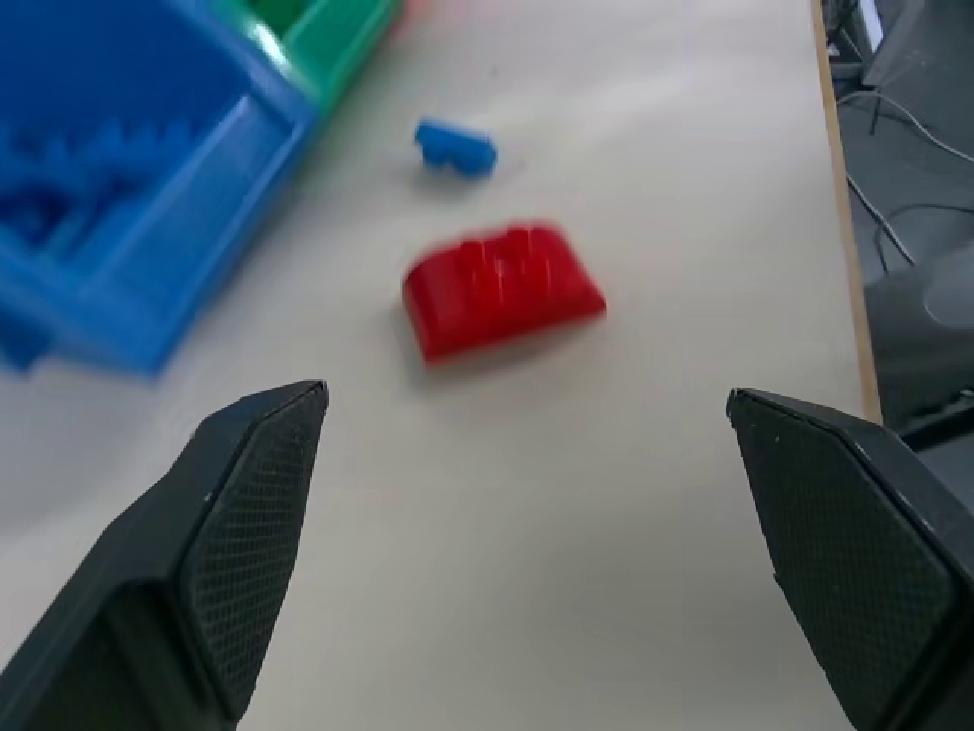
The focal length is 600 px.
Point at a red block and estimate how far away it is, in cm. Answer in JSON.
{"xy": [495, 288], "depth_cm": 19.1}
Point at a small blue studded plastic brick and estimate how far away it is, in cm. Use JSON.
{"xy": [467, 151], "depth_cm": 23.8}
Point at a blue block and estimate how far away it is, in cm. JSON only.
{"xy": [154, 136], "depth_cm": 24.6}
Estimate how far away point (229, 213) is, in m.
0.203
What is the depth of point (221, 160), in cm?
20.5
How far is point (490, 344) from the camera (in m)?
0.189
